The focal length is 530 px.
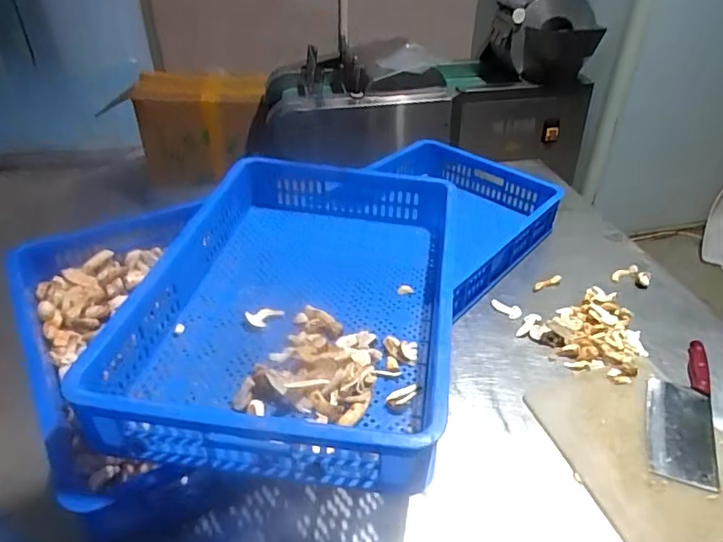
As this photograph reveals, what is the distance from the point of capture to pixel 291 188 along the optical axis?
1.070 m

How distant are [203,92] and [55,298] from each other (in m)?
1.973

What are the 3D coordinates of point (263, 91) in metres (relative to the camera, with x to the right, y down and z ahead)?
(-0.459, -0.847, 2.550)

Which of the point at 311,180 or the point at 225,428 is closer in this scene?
the point at 225,428

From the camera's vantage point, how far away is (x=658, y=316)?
1.015m

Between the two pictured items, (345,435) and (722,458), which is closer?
(345,435)

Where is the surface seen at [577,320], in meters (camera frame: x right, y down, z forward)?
(0.413, 0.094, 0.982)

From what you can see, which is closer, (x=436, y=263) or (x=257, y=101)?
(x=436, y=263)

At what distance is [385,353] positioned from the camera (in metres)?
0.752

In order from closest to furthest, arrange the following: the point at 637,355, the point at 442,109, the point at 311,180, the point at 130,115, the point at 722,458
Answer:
the point at 722,458
the point at 637,355
the point at 311,180
the point at 442,109
the point at 130,115

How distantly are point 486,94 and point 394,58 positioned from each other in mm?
431

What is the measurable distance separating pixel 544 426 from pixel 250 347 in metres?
0.455

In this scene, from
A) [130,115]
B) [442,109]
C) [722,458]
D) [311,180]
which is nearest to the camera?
[722,458]

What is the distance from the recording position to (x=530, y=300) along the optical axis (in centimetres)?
107.0

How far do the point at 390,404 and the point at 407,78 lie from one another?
1.689 m

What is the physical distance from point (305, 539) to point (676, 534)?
0.473 metres

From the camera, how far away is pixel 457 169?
4.570 feet

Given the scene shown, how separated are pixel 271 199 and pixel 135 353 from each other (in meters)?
0.457

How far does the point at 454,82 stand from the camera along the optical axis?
7.238ft

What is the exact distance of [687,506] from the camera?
0.682 metres

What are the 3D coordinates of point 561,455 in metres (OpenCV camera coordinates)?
(0.292, 0.269, 0.751)

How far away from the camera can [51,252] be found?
39.86 inches

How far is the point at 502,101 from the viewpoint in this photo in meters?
2.161
